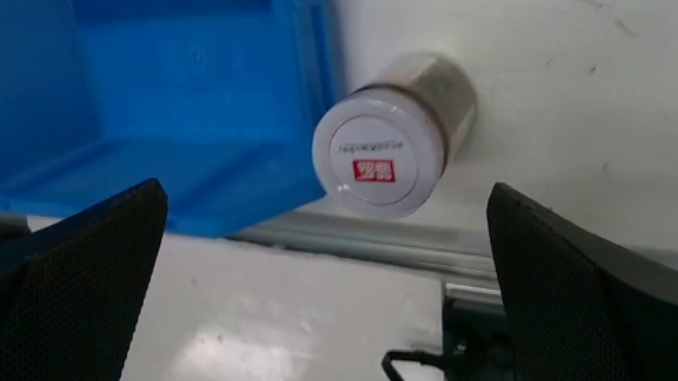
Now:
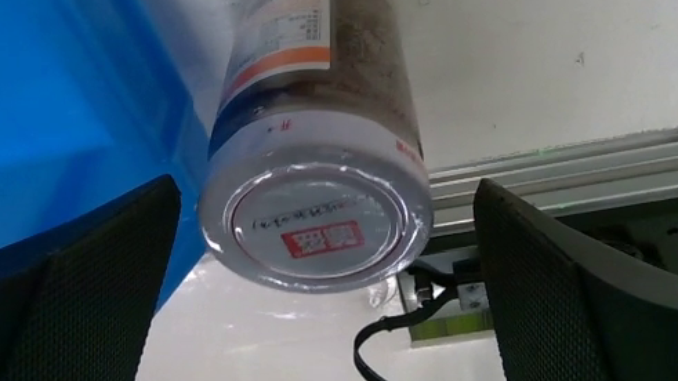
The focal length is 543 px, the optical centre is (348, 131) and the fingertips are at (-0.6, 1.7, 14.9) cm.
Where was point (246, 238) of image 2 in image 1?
[334, 156]
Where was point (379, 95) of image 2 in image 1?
[433, 110]
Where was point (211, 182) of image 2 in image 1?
[331, 115]
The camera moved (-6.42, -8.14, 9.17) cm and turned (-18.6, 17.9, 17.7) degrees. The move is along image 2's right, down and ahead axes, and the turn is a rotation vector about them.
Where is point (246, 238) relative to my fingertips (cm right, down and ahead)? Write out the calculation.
In image 1: (334, 156)
Lens distortion: small
Without the rotation = (334, 156) rotated by (18.6, -17.9, -17.7) degrees = (135, 5)
Disparity in y = 5 - 238 = -233 px
Pixels from centre = 5 - 131 = -126 px
Depth = (focal length × move down - pixels from centre × move ahead) / disparity = (543 × (-8.14) - (-126) × 9.17) / (-233) = (-4420.02 - (-1155.42)) / (-233) = -3264.6 / (-233) = 14.0 cm
Right of the camera = (x - centre x) × depth / focal length = (246 - 348) × 14.0 / 543 = -2.6 cm
Down from the camera = (y - centre y) × depth / focal length = (238 - 131) × 14.0 / 543 = 2.8 cm
Offset = (right, down, depth) - fingertips = (-2.6, 2.8, 14.0) - (-0.6, 1.7, 14.9) = (-2.0, 1.1, -0.9) cm
If I closed now, would that point be between the fingertips? yes
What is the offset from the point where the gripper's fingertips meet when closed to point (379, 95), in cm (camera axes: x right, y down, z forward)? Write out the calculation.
In image 1: (433, 110)
Lens distortion: small
Without the rotation = (433, 110) rotated by (18.6, -17.9, -17.7) degrees = (223, -74)
Disparity in y = -74 - 95 = -169 px
Pixels from centre = -74 - 131 = -205 px
Depth = (focal length × move down - pixels from centre × move ahead) / disparity = (543 × (-8.14) - (-205) × 9.17) / (-169) = (-4420.02 - (-1879.85)) / (-169) = -2540.17 / (-169) = 15.0 cm
Right of the camera = (x - centre x) × depth / focal length = (379 - 348) × 15.0 / 543 = 0.9 cm
Down from the camera = (y - centre y) × depth / focal length = (95 - 131) × 15.0 / 543 = -1.0 cm
Offset = (right, down, depth) - fingertips = (0.9, -1.0, 15.0) - (-0.6, 1.7, 14.9) = (1.5, -2.7, 0.1) cm
If I closed now, would that point be between the fingertips? no
